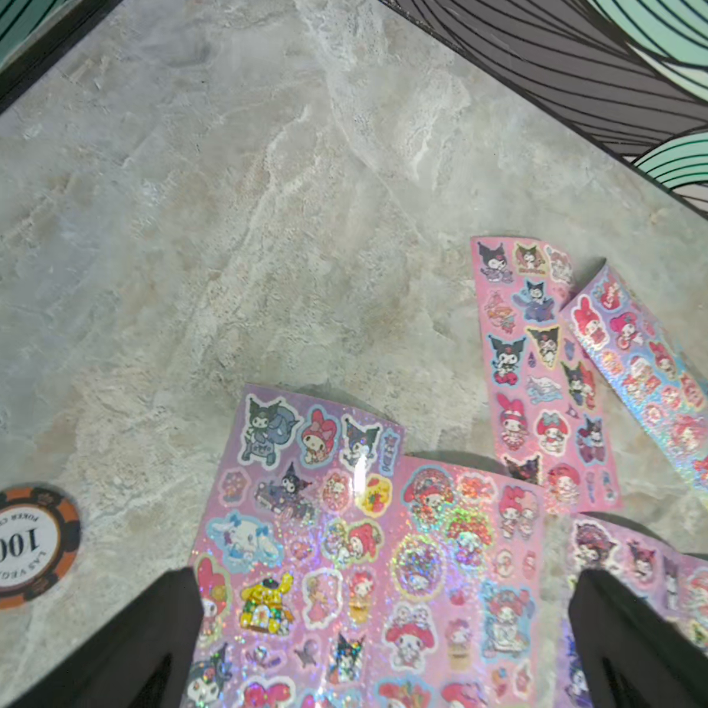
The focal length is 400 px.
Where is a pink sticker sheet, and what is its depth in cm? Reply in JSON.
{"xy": [367, 561], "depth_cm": 19.4}
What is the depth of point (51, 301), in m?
0.19
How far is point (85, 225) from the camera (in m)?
0.20
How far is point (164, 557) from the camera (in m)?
0.17
